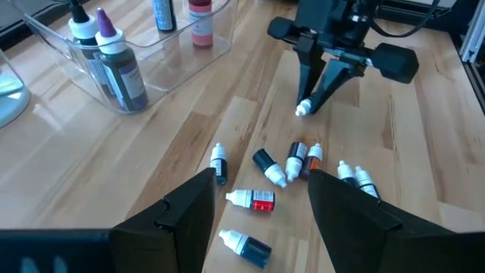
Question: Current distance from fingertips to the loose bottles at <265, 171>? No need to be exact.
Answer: 16 cm.

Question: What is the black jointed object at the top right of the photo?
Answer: It is a robotic gripper.

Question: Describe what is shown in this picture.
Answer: Several small capped bottles lie scattered on a table between a dark gripper in the foreground and another black robotic gripper further back, with a clear bin holding larger bottles at the upper left.

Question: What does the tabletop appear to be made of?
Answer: The tabletop appears to be made of wood.

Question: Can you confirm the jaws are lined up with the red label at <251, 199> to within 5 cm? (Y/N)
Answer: N.

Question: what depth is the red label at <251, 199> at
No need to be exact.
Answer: 24 cm.

